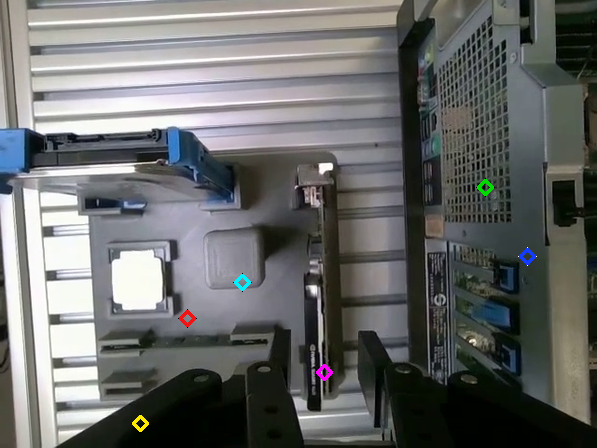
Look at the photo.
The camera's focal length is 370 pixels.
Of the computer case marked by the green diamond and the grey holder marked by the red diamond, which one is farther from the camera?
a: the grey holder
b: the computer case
a: the grey holder
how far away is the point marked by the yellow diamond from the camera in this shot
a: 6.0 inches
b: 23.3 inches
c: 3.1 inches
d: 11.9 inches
c: 3.1 inches
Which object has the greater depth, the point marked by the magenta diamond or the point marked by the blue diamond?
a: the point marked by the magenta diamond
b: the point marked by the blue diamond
a: the point marked by the magenta diamond
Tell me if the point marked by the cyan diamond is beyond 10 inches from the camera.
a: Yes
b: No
b: No
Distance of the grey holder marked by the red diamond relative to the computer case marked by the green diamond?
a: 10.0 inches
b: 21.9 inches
a: 10.0 inches
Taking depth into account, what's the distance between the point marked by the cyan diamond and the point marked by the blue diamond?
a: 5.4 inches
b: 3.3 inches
a: 5.4 inches
